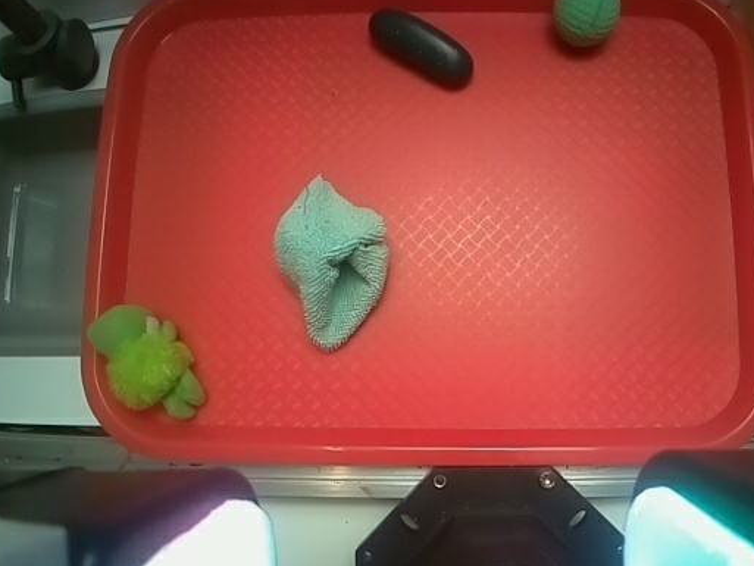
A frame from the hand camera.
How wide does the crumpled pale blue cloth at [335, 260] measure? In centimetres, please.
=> 6.9cm.
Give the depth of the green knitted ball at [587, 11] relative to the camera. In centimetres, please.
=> 27.1cm.
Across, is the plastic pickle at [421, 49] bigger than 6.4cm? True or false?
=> False.
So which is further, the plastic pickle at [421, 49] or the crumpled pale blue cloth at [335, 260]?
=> The plastic pickle.
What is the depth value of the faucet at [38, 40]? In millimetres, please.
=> 282mm.
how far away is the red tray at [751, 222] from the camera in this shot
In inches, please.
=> 11.0in.
